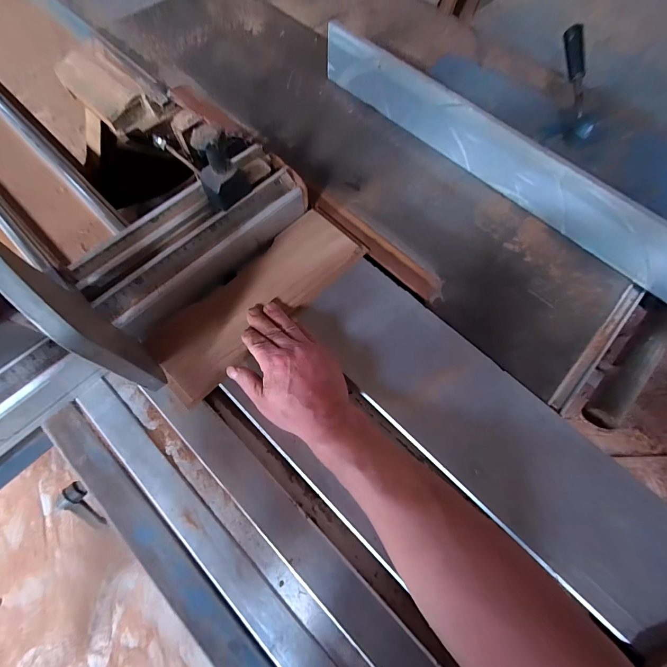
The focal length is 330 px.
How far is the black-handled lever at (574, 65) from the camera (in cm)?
44.5
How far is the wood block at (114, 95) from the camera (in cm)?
60.1
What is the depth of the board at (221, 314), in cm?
41.3
